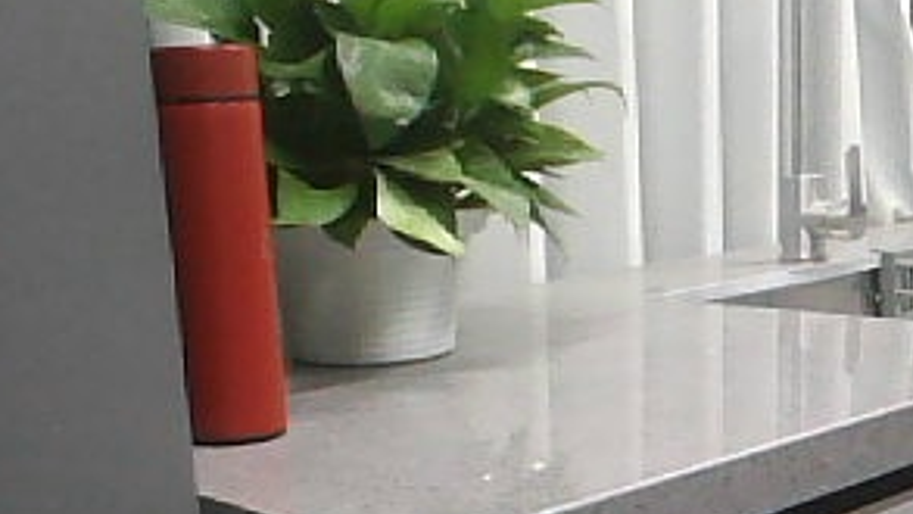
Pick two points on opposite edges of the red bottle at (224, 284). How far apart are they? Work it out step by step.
True size ≈ 24.0 cm
Edges: (203, 44), (239, 442)
Apparent size = sqrt((239 - 203)^2 + (442 - 44)^2) = 400 px
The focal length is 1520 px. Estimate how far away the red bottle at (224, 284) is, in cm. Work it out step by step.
Distance from the camera = focal length * true size / apparent size = 1520 * 24.0 / 400 = 91.2 cm
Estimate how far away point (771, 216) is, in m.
1.93
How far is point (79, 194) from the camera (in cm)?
56.1
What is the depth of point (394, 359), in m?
1.22
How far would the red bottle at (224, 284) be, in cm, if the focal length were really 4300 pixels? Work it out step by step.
Distance from the camera = focal length * true size / apparent size = 4300 * 24.0 / 400 = 258.0 cm
